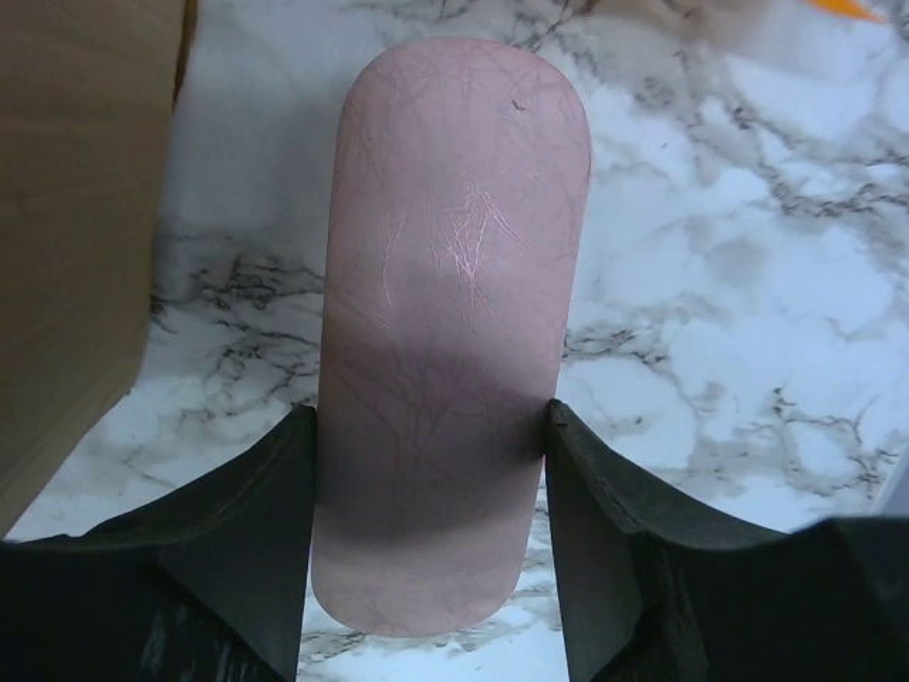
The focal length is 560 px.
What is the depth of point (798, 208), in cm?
23.0
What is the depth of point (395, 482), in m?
0.137
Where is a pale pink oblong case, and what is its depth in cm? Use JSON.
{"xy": [459, 195], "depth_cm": 12.2}
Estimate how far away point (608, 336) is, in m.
0.236
